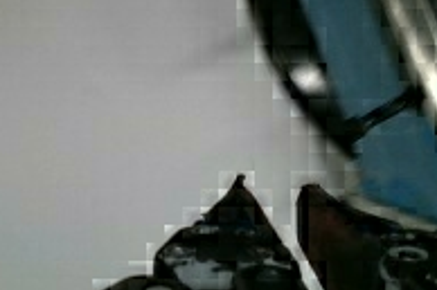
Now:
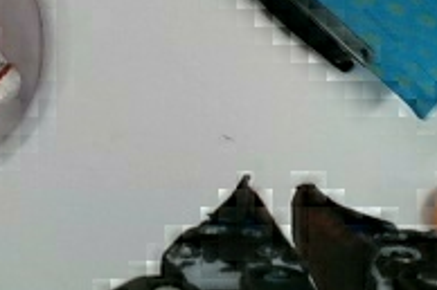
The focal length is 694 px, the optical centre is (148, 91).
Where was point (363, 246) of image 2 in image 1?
on the gripper
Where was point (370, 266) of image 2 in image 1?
on the gripper
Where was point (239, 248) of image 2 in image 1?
on the gripper
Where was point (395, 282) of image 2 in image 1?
on the gripper
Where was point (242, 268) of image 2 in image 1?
on the gripper
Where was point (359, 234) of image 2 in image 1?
on the gripper
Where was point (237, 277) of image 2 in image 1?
on the gripper
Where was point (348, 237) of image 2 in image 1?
on the gripper
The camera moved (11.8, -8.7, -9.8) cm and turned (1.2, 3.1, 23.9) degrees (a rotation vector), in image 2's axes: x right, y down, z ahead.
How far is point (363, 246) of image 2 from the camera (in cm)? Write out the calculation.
Match in image 1: it moves with the camera, so can't triangulate
Depth ≈ 13.6 cm
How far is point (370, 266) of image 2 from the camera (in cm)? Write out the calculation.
Match in image 1: it moves with the camera, so can't triangulate
Depth ≈ 12.8 cm
